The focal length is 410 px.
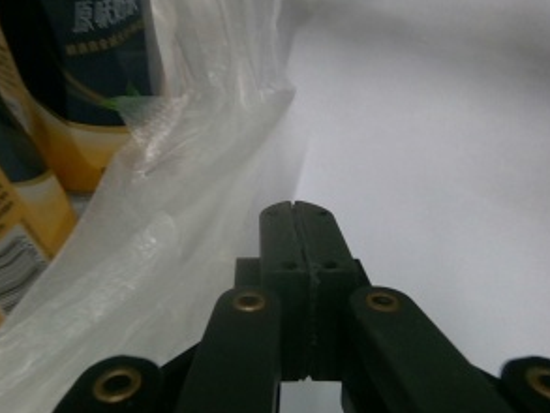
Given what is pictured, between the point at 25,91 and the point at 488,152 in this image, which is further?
the point at 488,152

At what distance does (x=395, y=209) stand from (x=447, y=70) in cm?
11.7

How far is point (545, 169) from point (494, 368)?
0.113 m

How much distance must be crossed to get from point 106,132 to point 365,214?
0.105m

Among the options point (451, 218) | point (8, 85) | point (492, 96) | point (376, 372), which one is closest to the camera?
point (376, 372)

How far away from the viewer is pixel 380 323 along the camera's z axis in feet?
0.217

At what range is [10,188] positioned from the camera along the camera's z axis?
0.093m

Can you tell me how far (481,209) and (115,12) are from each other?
16.3 centimetres

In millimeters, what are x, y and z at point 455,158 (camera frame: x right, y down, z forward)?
(86, -23, 200)

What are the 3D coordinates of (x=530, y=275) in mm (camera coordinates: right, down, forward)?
(102, 27, 167)

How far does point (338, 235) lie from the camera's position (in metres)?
0.094

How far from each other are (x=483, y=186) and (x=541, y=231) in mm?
30

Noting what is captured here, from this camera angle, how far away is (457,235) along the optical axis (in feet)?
0.567

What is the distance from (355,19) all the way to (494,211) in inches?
5.97

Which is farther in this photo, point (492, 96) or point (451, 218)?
point (492, 96)

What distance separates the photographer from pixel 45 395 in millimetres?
89

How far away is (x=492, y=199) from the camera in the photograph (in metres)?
0.188

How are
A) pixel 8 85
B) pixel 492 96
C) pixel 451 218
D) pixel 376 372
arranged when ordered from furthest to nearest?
1. pixel 492 96
2. pixel 451 218
3. pixel 8 85
4. pixel 376 372

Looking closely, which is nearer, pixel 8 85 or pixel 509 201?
pixel 8 85

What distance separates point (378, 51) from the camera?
24.5 cm

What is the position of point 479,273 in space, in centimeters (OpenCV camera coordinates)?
(8.0, 2.6, 16.4)

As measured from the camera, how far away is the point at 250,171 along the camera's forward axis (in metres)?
0.176

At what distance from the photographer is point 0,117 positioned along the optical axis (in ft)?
0.287
